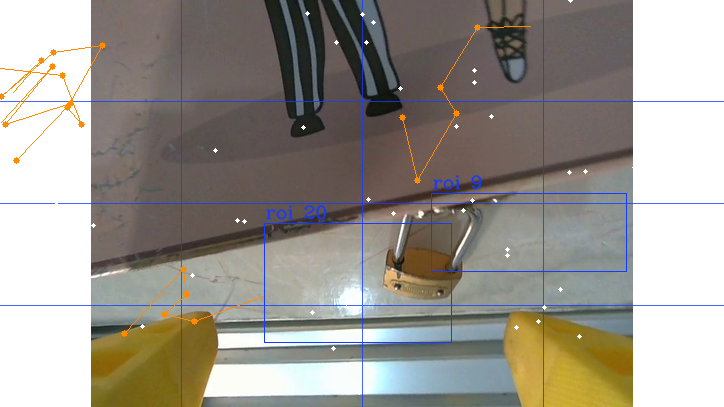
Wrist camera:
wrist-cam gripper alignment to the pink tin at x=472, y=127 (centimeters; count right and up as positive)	2.0, 5.9
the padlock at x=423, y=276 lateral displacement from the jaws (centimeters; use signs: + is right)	2.5
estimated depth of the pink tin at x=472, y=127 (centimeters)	5.9
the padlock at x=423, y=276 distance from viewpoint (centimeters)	13.0
